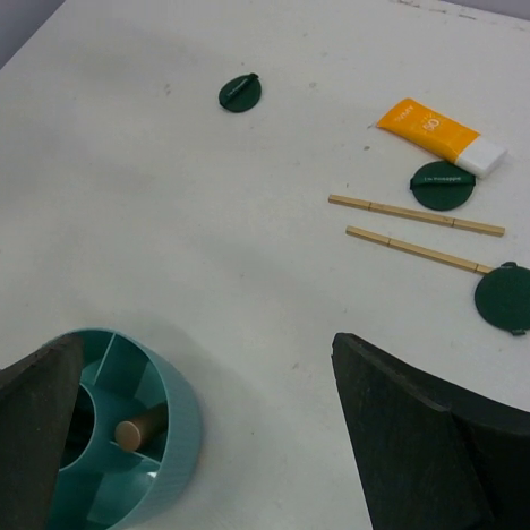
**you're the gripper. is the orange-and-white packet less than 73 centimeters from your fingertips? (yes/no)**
Yes

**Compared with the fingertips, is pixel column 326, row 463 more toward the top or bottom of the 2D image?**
Bottom

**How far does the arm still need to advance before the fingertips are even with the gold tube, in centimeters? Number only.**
4.0

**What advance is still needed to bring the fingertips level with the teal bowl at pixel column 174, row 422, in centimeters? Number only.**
5.0

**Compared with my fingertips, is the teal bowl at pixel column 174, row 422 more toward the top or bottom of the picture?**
Bottom

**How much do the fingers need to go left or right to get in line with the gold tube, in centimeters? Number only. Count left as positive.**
+4.6

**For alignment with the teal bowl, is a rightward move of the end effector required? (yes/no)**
No

